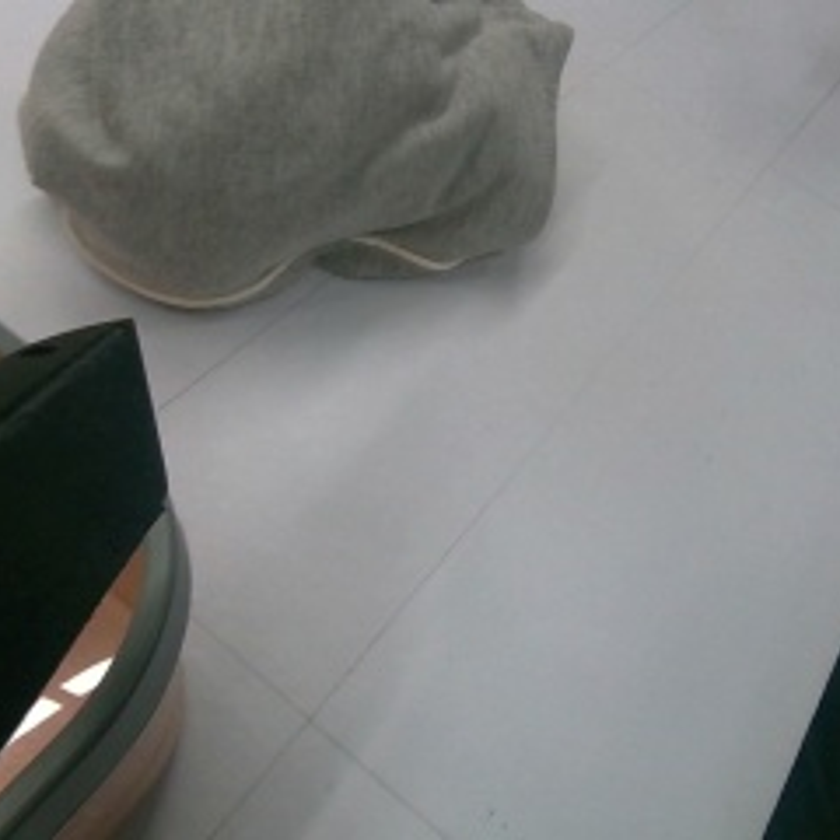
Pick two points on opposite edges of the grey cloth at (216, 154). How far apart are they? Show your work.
Real size ~ 15.1 cm
Edges: (26, 154), (554, 154)
Size in the image = 554 - 26 = 528 px
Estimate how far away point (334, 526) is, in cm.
21.5
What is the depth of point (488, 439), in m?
0.241
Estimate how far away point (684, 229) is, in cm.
31.3
